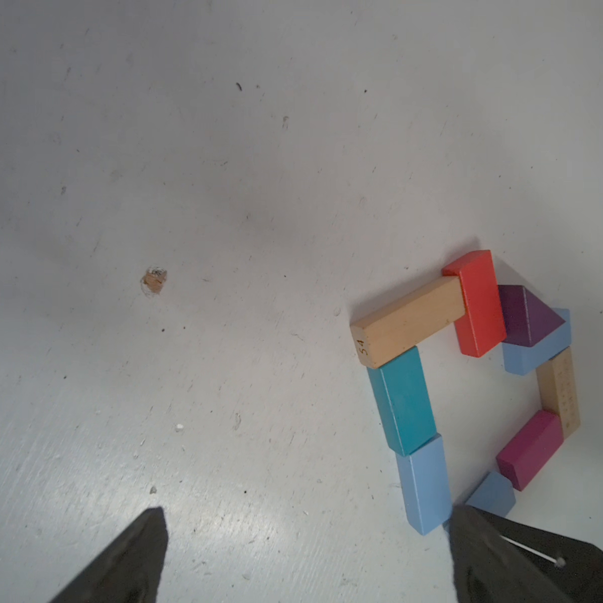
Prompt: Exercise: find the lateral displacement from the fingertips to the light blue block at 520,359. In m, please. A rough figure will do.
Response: Looks like 0.18 meters right.

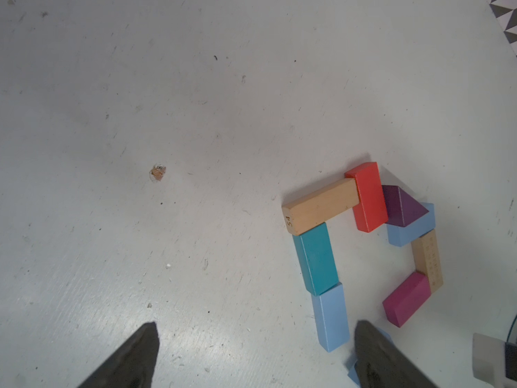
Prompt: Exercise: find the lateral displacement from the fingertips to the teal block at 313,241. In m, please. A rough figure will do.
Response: Looks like 0.07 meters right.

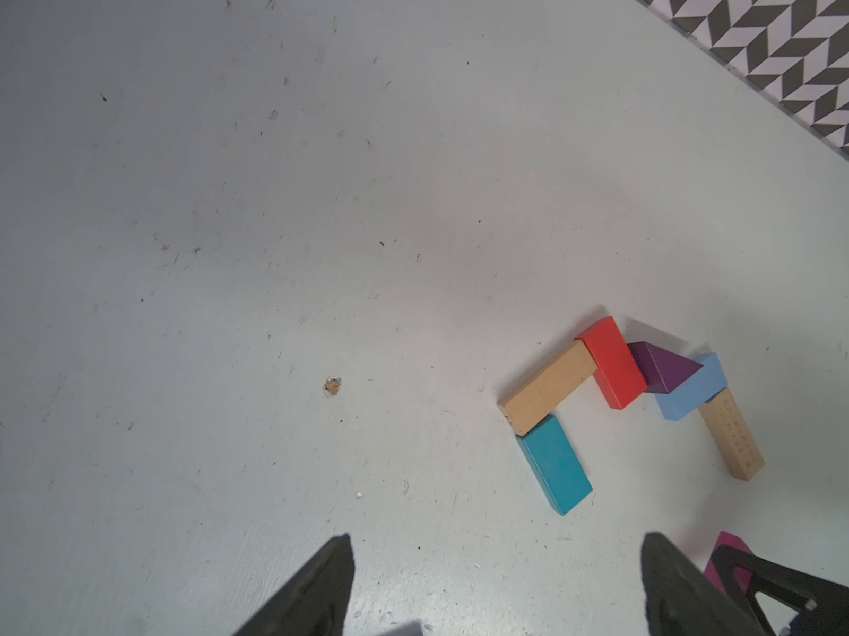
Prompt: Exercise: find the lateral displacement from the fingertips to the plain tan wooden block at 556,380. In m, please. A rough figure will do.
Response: Looks like 0.06 meters right.

